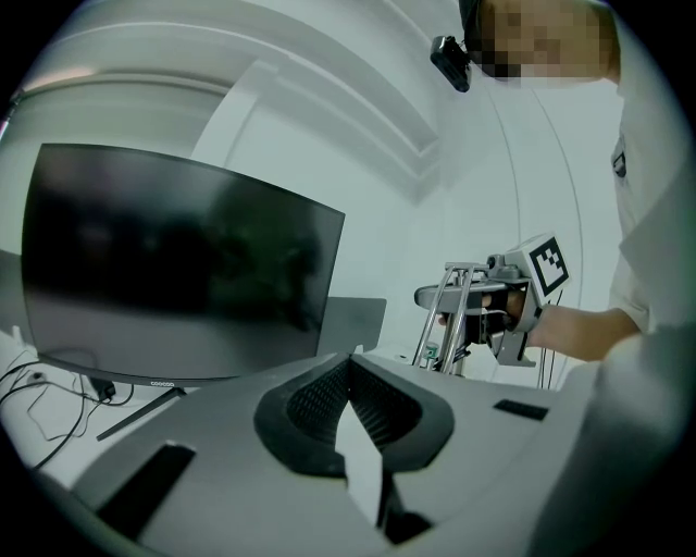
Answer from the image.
### How far away from the viewer does the spot at (312, 134) sit? [cm]
approximately 44.9 centimeters

### checking depth order, the spot at (346, 184) or the spot at (263, 281) nearer the camera?
the spot at (263, 281)

### How far does the camera sit from the spot at (230, 152)? [cm]
approximately 31.2 centimeters

### please estimate depth for the spot at (468, 177)
[cm]
approximately 68.8 centimeters

### From the camera, how far is the spot at (455, 171)? [cm]
approximately 73.2 centimeters

### how far away is the spot at (404, 193) from the camera in this shot
[cm]
approximately 78.4 centimeters

### If you measured straight from the spot at (346, 184) to the spot at (468, 177) with a ruler, what would you get? [cm]
approximately 68.6 centimeters

